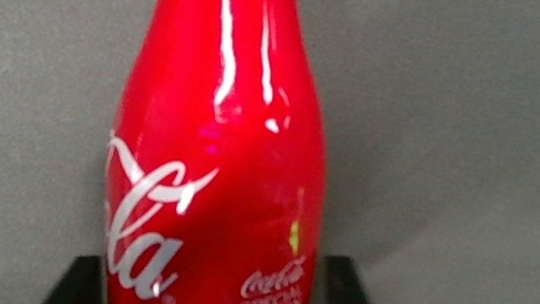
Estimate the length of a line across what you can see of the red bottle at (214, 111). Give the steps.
Real span: about 4.2 cm
Edges: (118, 111), (320, 113)
Span in pixels = sqrt((320 - 118)^2 + (113 - 111)^2) = 202 px
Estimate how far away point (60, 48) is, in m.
0.147
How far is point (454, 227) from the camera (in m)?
0.163
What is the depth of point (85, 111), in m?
0.151
